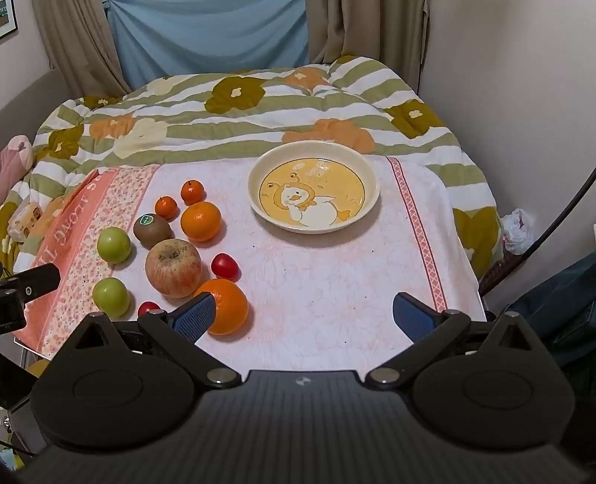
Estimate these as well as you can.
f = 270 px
1. Could you check which is nearer to the camera, the pink cloth seen at (328, 305) or the white bag seen at (518, 231)?
pink cloth
2. What's the distance to the big blotchy apple seen at (173, 267) from the camera position? (in cm) Digits only.
28.4
3. The spot at (303, 270) is how far from the camera? (in cm) Digits only.
34.8
4. Find the difference in distance from the camera, the spot at (159, 218) versus the spot at (355, 310). (in cm) Digits only.
6.0
5. Report the depth value at the spot at (318, 231). (in cm) Digits only.
34.6
